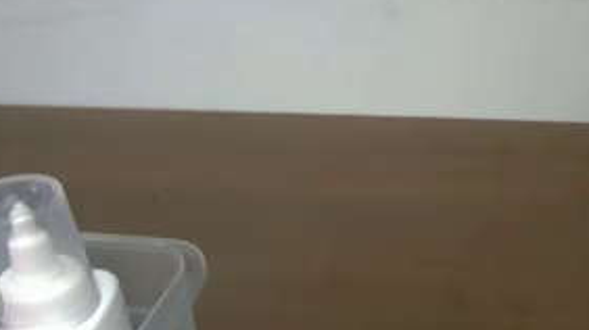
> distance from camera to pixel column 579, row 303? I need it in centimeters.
36.3 cm
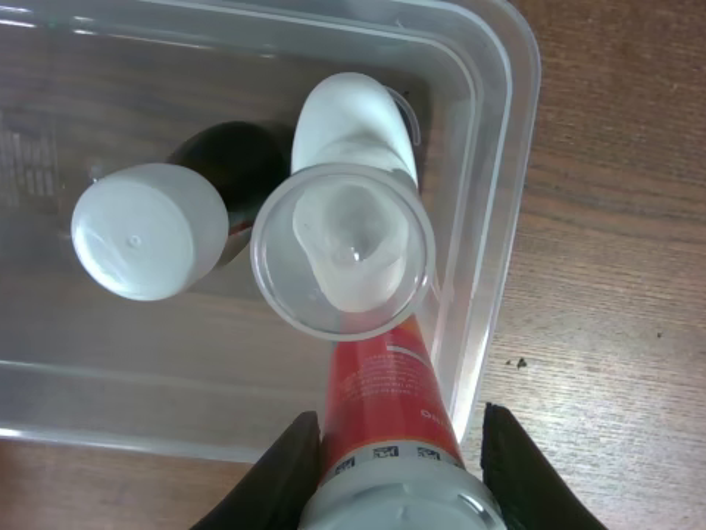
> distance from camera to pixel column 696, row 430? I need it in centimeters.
24.5 cm
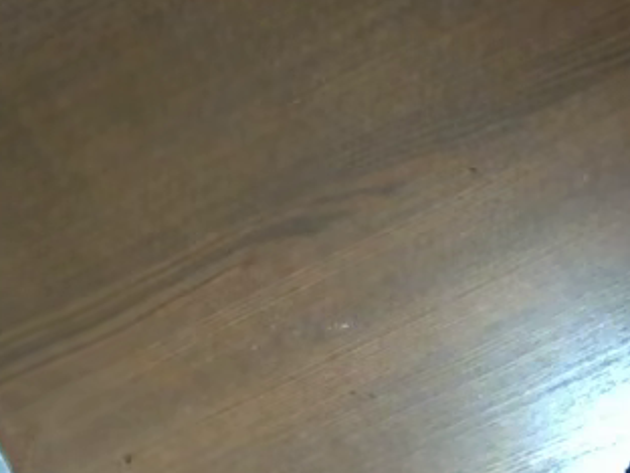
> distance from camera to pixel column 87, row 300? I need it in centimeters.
38.2 cm
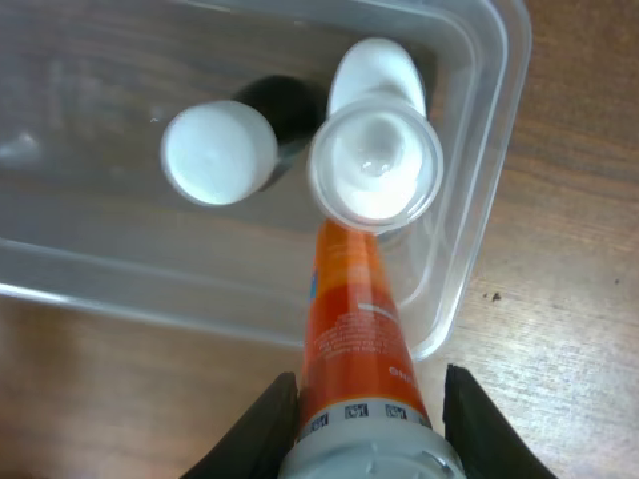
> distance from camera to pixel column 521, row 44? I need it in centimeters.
20.9 cm
